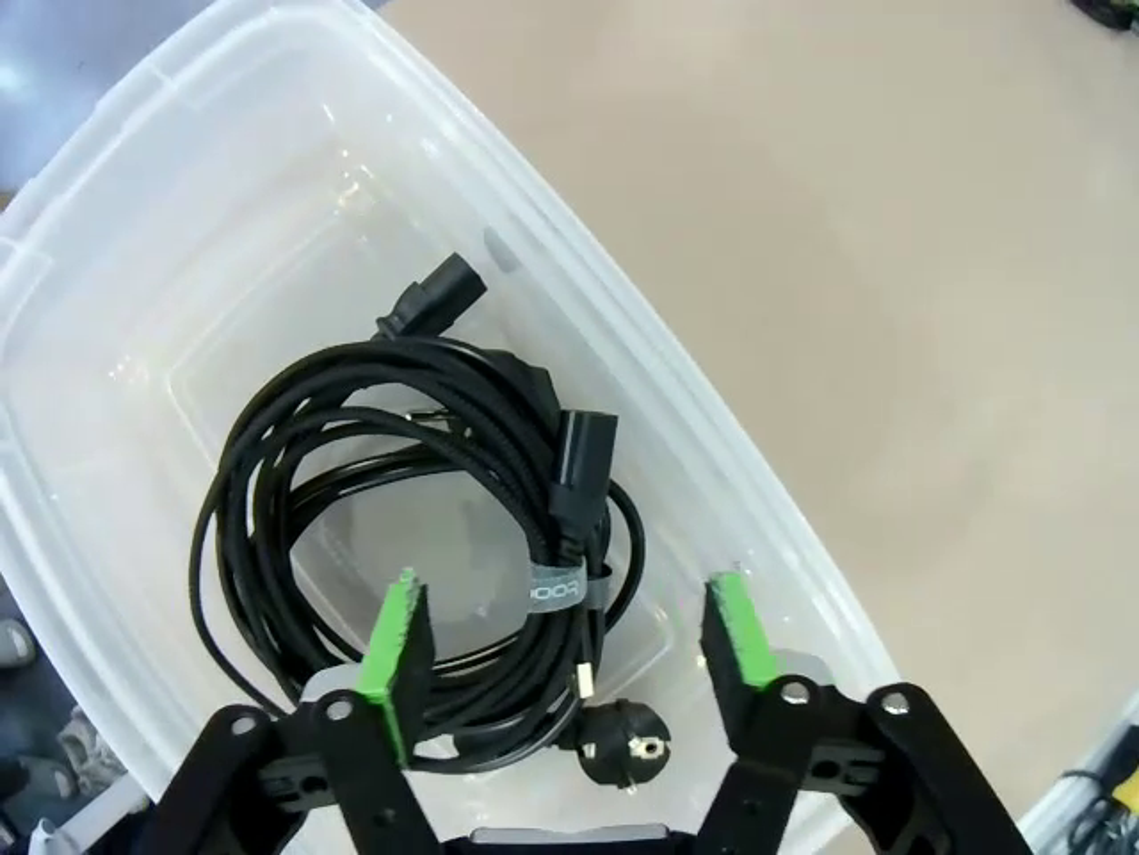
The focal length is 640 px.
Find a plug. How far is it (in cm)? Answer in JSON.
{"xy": [433, 303], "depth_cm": 23.2}
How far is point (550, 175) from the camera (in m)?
0.27
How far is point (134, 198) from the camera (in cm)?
19.3
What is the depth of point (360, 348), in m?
0.20
